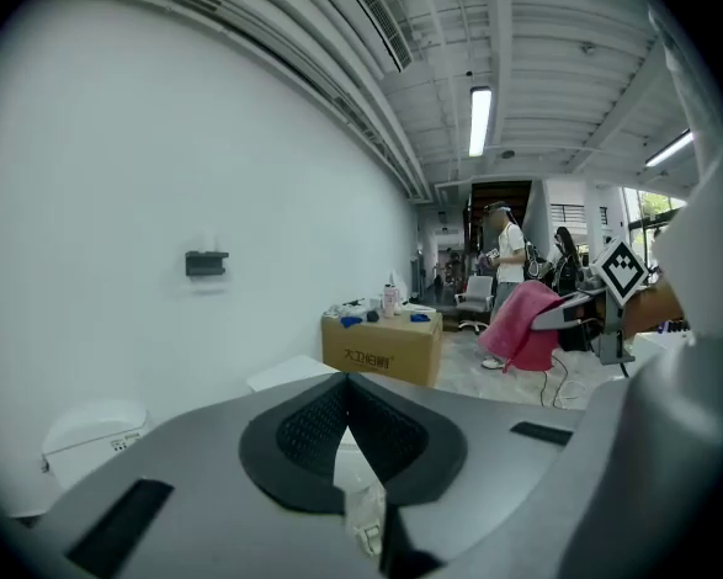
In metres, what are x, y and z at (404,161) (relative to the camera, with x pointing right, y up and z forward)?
(0.638, 1.805, 2.310)

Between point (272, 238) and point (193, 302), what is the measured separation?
1.784ft

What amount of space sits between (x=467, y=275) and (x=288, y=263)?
167.03 inches

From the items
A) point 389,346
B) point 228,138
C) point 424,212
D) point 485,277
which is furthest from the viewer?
point 424,212

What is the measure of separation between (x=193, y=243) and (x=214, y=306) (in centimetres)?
29.7

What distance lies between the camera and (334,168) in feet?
4.76

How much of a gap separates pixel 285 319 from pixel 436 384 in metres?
1.40

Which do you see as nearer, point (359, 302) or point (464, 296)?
point (359, 302)

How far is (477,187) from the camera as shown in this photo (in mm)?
3299

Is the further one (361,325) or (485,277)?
(485,277)

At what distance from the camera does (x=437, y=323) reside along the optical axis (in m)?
1.25

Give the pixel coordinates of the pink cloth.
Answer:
(525,327)

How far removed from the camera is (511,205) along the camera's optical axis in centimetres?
326.1

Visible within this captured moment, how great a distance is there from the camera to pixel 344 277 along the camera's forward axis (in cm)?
165.3

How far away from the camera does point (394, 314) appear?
4.992ft

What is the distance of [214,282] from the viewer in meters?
0.70

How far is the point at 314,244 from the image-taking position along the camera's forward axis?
1.29m

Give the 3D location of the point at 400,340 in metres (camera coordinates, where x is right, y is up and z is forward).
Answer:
(0.240, -0.310, 1.102)
